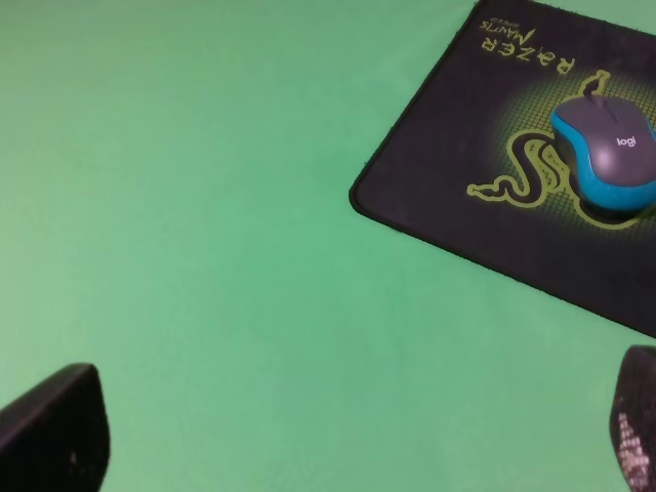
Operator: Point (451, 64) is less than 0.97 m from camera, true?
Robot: yes
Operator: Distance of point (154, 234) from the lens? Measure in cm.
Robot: 43.3 cm.
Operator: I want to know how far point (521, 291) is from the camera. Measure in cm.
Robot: I'd estimate 38.8 cm.
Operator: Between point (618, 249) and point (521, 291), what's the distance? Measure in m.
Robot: That's roughly 0.068 m.
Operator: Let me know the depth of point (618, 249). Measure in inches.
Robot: Roughly 15.5 in from the viewpoint.
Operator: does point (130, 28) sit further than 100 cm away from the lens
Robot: no
